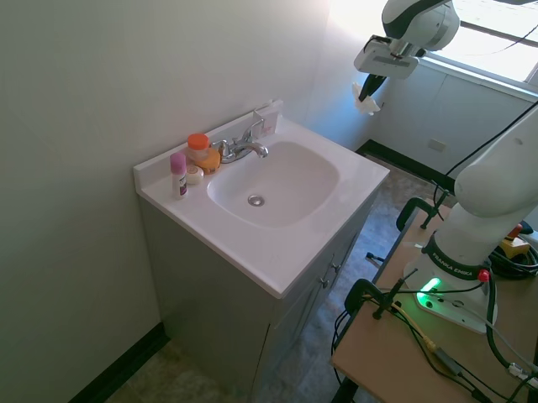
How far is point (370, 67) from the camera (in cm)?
90.7
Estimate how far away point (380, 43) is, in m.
0.871
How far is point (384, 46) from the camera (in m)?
0.881
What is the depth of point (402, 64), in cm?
94.0
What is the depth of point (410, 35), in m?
0.748
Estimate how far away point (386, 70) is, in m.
0.934
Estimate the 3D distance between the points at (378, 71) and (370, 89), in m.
0.064
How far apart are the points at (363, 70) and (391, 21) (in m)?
0.177
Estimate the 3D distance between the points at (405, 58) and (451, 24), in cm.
17.9
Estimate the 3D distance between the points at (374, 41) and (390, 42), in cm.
4.4
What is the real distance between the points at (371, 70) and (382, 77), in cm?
6.4
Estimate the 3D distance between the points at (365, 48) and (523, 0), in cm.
34.8
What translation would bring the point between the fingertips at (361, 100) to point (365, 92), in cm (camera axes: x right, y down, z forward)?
0.1, -1.3, -3.2
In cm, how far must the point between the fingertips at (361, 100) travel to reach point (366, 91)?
4.0
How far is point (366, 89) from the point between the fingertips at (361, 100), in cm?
4.6
